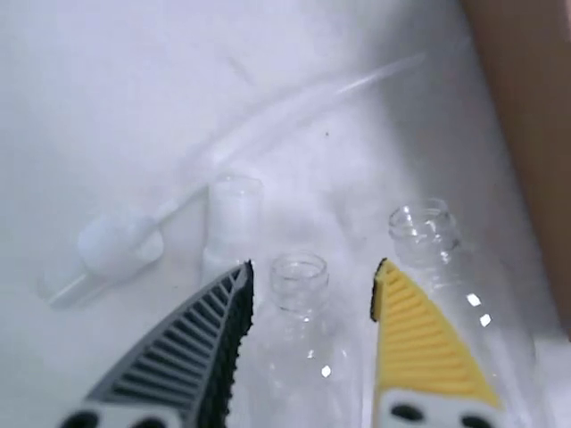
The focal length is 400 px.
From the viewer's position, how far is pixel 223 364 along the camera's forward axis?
94mm

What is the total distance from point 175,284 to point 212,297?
0.166 feet

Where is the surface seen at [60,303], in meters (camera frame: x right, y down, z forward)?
(-0.089, 0.035, 0.161)

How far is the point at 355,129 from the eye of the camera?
0.136m

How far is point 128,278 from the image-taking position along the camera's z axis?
0.157m

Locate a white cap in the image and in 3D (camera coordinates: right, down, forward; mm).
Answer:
[234,201], at (-19, -5, 145)

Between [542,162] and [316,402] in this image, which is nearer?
[542,162]

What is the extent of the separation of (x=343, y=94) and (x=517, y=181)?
0.225 ft

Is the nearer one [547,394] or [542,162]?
[542,162]

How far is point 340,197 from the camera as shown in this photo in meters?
0.144

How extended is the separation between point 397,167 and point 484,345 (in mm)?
86

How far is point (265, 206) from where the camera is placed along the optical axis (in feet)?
0.477

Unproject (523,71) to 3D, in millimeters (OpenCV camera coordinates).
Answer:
(65, -40, 111)

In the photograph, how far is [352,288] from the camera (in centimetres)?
15.7

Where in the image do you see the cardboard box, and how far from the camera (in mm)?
(526, 107), 117 mm

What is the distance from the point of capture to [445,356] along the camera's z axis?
0.090 meters

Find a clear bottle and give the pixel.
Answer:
(299, 279)

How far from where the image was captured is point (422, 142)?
0.137m

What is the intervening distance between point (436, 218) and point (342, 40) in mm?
70
